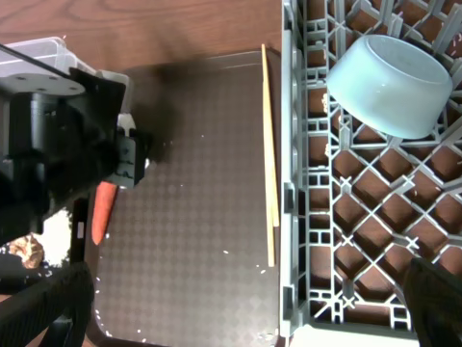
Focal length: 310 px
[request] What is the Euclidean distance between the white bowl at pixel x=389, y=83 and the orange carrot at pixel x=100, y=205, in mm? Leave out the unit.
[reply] 401
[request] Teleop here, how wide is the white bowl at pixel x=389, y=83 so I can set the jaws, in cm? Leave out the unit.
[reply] 10.2
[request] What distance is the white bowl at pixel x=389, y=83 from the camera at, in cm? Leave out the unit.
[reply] 26.1
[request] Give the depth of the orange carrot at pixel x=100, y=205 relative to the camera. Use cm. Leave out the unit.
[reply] 45.1
